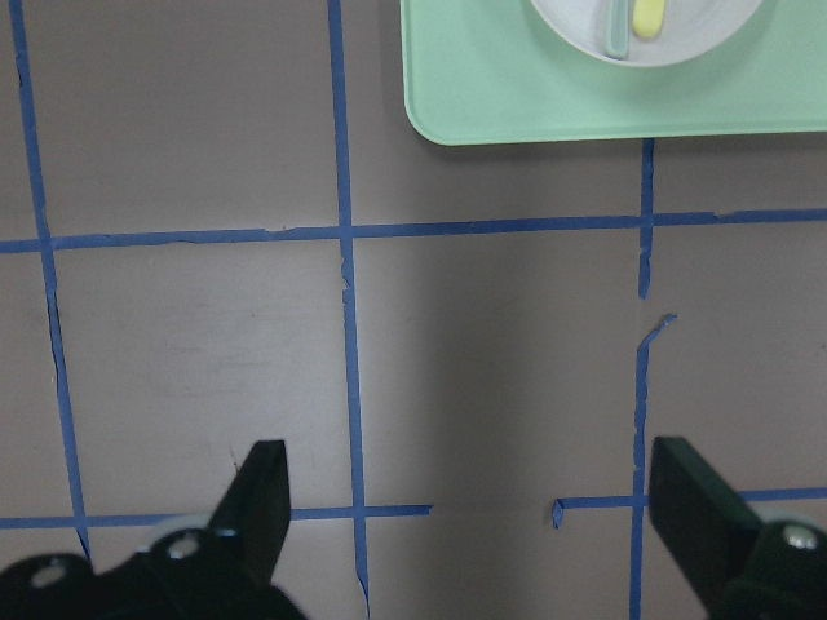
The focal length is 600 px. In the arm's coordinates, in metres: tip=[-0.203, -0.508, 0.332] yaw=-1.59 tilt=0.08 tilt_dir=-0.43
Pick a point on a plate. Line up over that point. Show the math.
Plate: at (695, 25)
Going straight down, the gripper lands at: (434, 301)
Error right in the image ≈ 0.202 m
Error up in the image ≈ 0.211 m
Image right, in the arm's axes = (cos(yaw), sin(yaw)) = (cos(-1.59), sin(-1.59)) = (-0.019, -1.000)
Image up, in the arm's axes = (-sin(yaw), cos(yaw)) = (1.000, -0.019)
Move = error right * image right + error up * image up = 0.202 * (-0.019, -1.000) + 0.211 * (1.000, -0.019) = (0.207, -0.206) m
Goal = tip + move = (-0.203, -0.508) + (0.207, -0.206) = (0.004, -0.714) m
Distance to move = sqrt(0.207^2 + (-0.206)^2) = 0.292 m
Lined up before the move (within 0.02 m)? 0.292 >= 0.02, so no
